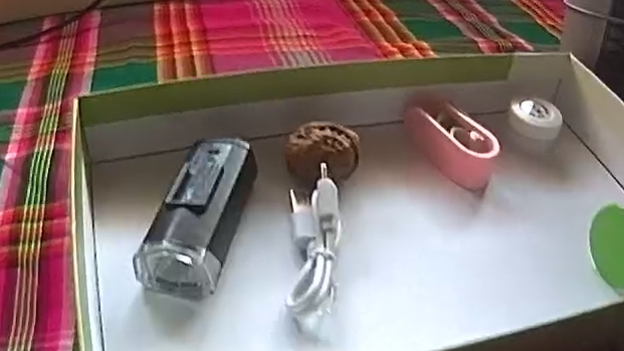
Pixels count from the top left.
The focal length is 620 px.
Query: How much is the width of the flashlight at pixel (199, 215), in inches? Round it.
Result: Roughly 1 in
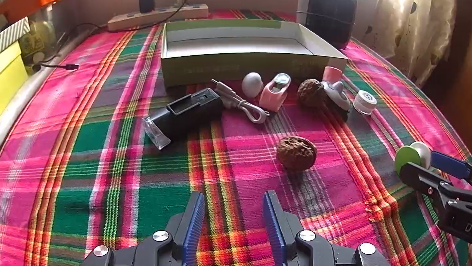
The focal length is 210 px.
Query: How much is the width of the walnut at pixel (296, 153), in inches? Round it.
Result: Roughly 1 in
